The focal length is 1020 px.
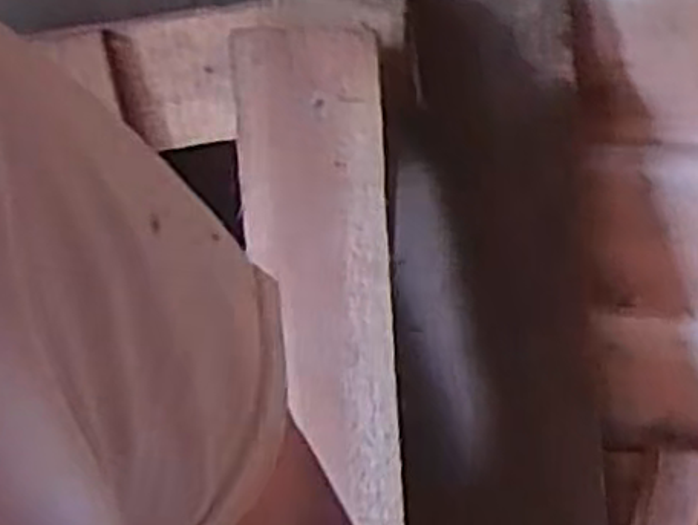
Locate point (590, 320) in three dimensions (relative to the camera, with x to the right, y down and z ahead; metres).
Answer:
(0.219, 0.053, 0.907)

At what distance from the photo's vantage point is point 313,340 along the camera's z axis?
2.339 ft

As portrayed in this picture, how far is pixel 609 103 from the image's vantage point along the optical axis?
76.8cm

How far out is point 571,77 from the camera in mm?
753

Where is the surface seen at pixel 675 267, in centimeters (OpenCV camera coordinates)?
(28.2, 0.4, 85.3)

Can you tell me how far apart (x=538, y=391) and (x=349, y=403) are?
11.48 inches

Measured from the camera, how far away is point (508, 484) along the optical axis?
99.5cm

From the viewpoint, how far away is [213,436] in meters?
0.285

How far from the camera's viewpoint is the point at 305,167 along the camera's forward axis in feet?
2.235

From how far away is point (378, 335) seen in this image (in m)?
0.710

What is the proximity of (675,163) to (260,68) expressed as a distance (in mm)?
347

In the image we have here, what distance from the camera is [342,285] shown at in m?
0.700

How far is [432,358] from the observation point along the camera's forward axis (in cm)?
89.0

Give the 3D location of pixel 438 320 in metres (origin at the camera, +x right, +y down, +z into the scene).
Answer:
(0.076, 0.049, 0.855)
